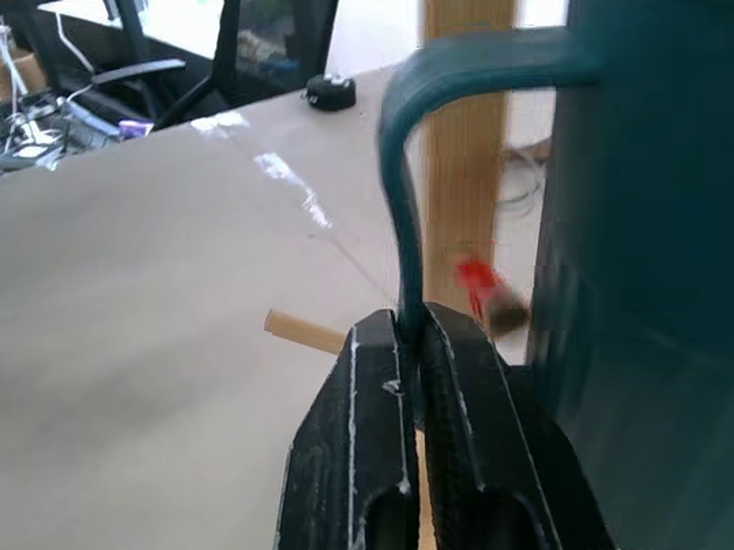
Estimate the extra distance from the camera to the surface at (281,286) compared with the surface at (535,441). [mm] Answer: 336 mm
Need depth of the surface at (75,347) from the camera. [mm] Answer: 362 mm
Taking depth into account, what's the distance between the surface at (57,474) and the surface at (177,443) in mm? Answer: 66 mm
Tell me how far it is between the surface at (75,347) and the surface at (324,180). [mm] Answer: 263 mm
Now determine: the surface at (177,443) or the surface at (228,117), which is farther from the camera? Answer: The surface at (228,117)
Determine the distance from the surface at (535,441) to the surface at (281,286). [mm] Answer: 347 mm
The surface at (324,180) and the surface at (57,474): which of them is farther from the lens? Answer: The surface at (324,180)
